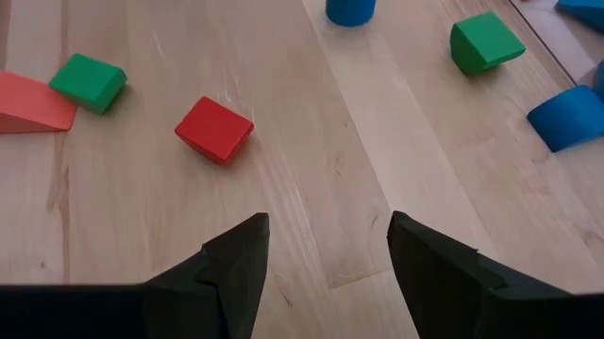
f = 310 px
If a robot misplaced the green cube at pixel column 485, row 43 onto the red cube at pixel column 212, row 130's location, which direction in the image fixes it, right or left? Right.
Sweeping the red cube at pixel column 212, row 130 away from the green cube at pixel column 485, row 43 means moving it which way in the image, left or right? Left.
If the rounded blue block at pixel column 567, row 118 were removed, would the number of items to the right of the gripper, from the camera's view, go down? Yes.
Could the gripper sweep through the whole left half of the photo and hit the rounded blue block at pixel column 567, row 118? No.
